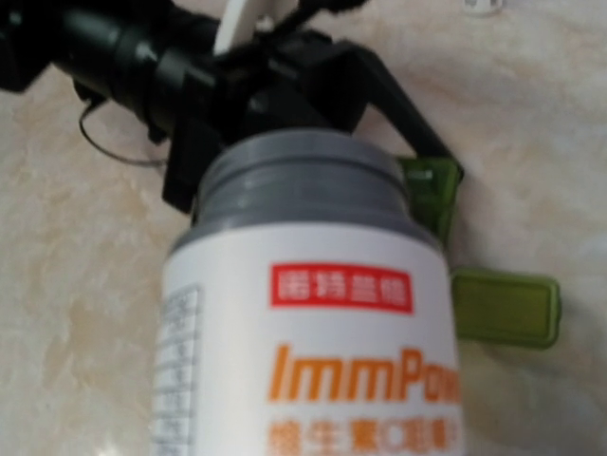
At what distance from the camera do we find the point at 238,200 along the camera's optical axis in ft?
0.245

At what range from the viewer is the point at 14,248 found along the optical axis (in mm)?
287

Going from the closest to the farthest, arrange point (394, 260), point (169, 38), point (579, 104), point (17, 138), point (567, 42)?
1. point (394, 260)
2. point (169, 38)
3. point (579, 104)
4. point (567, 42)
5. point (17, 138)

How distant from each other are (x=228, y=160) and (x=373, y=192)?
0.025m

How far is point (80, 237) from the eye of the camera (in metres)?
0.276

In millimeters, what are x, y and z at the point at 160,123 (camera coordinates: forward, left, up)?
(208, 61, 46)

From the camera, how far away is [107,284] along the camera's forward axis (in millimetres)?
244

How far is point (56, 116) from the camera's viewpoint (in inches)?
15.86

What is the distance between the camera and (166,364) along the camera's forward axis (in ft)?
0.217

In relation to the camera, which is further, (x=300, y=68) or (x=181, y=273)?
(x=300, y=68)

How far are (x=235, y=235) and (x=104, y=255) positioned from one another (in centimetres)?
21.9

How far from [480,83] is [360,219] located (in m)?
0.256

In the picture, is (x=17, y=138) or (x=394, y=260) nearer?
(x=394, y=260)

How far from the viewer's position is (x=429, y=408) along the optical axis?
6.1cm

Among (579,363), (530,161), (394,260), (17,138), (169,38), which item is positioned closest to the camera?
(394,260)

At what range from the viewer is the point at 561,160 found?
226 mm

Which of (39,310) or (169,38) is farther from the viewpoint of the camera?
(39,310)

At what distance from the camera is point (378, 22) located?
0.369 meters

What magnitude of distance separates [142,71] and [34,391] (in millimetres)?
157

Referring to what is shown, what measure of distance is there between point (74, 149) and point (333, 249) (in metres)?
0.344

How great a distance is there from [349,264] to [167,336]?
28 mm

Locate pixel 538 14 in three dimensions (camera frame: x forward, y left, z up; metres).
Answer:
(0.327, -0.181, 0.162)

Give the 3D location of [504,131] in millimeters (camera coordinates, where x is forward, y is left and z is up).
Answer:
(250, -112, 53)
